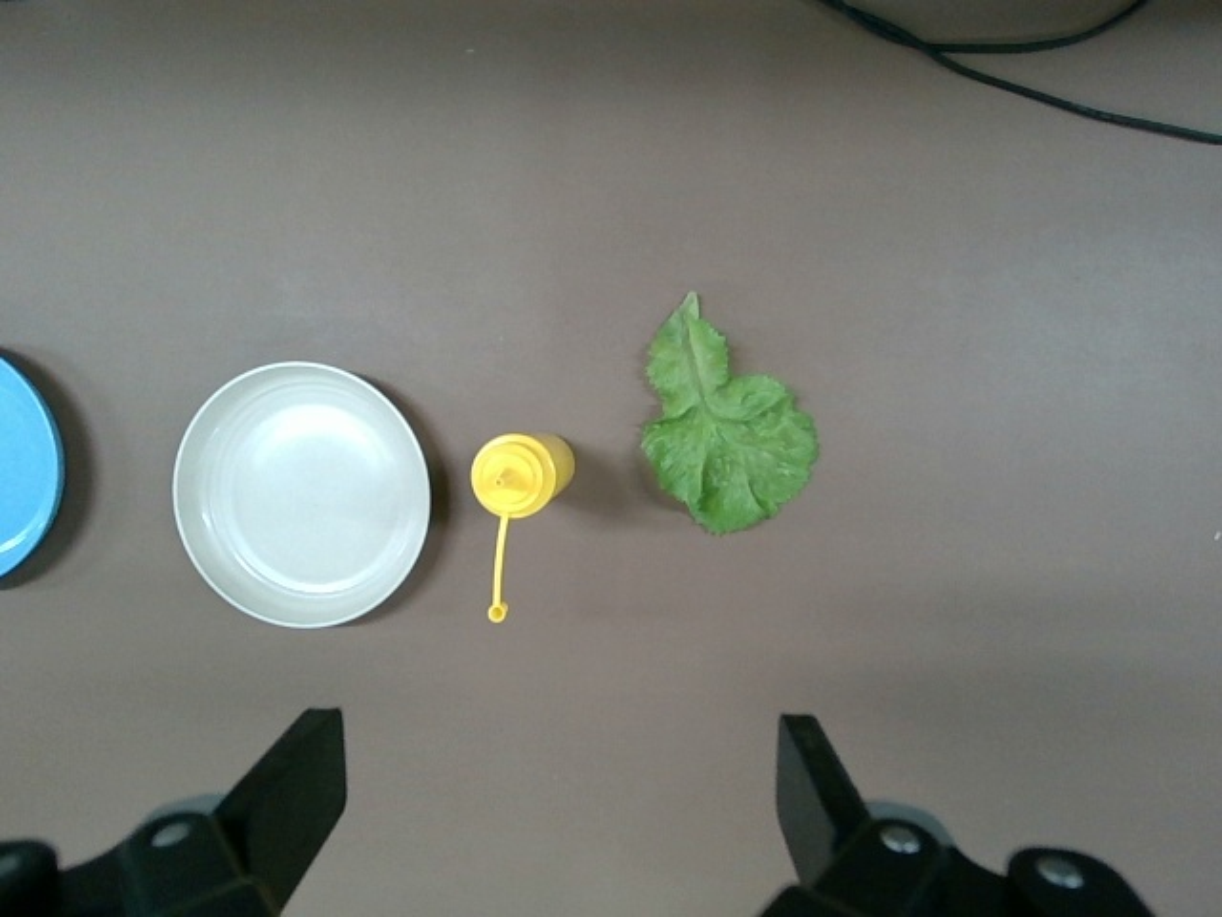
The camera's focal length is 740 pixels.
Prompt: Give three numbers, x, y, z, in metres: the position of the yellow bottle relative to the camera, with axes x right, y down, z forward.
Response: (-0.051, 0.006, 0.403)

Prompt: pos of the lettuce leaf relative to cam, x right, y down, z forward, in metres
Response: (0.081, -0.021, 0.533)

